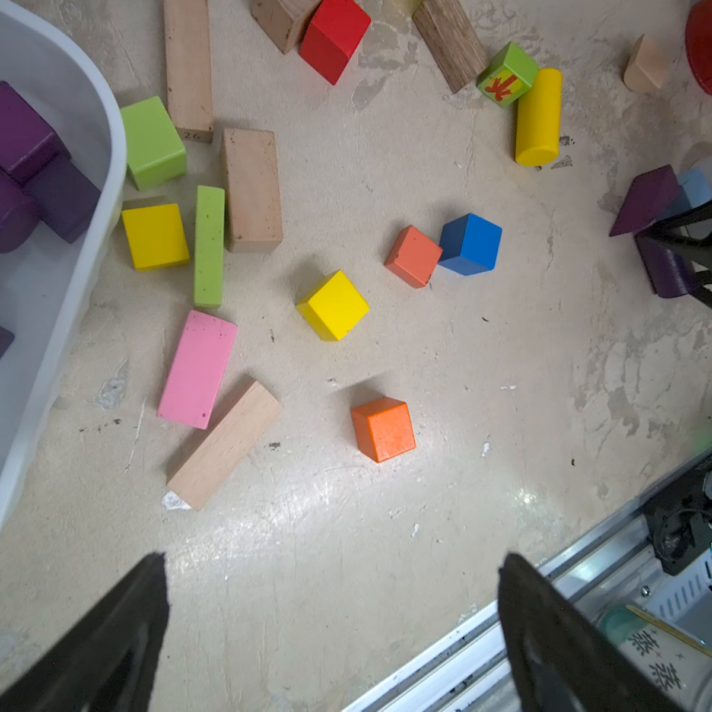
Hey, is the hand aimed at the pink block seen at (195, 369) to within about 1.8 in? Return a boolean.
false
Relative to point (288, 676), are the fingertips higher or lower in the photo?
higher
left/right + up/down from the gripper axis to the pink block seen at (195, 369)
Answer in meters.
0.079 m left, then 0.025 m down
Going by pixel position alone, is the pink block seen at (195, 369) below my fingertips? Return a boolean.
false
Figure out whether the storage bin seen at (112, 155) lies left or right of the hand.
left
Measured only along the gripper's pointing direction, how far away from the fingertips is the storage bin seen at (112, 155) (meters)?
0.122 m
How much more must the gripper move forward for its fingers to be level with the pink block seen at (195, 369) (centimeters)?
13.4 cm
